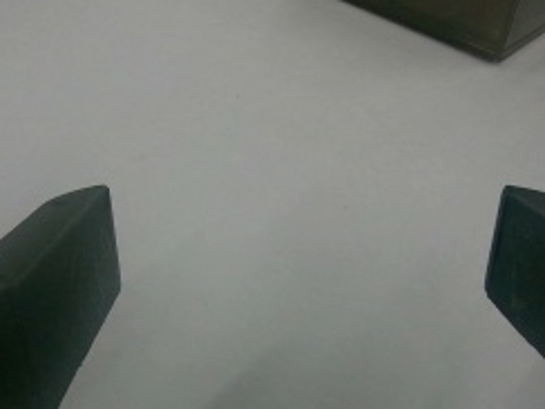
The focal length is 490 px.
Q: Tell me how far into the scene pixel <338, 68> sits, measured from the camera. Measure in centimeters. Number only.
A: 22.4
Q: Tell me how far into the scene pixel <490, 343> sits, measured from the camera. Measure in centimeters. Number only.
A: 12.7
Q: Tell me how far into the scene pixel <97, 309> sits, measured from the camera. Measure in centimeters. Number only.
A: 9.1
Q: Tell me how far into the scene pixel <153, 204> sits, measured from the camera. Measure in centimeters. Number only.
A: 16.8
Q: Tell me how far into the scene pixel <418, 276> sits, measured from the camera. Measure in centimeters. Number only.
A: 14.3
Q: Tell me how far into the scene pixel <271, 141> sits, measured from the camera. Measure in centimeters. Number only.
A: 18.9
